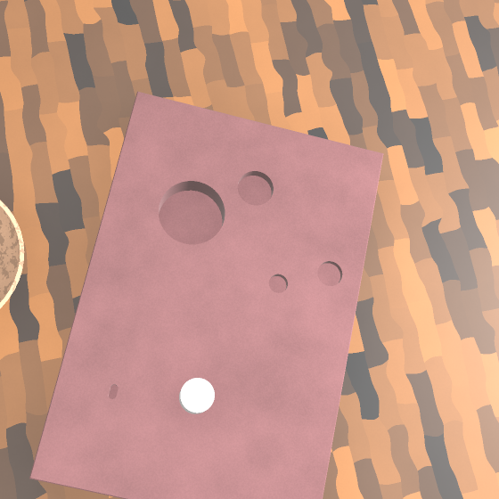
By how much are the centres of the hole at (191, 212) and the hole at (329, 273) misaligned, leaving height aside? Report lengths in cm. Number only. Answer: 8.3
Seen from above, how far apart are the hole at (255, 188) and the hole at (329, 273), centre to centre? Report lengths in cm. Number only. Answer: 6.3
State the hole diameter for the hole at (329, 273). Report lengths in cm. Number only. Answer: 1.4
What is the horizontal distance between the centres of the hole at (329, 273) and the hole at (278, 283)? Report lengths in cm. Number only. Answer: 2.9
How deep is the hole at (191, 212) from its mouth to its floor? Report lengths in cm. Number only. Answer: 1.6
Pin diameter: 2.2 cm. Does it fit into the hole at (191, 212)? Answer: Yes.
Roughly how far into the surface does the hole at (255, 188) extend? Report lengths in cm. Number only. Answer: 0.7
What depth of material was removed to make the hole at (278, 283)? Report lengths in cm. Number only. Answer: 0.5
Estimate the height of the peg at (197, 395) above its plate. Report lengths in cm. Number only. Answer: 1.5
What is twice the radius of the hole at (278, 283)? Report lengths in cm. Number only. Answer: 1.0
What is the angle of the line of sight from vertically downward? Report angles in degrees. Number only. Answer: 16
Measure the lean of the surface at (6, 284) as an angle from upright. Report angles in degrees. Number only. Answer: 41
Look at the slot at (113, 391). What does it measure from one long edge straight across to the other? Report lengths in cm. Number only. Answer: 0.4
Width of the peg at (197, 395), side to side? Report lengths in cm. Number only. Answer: 1.7
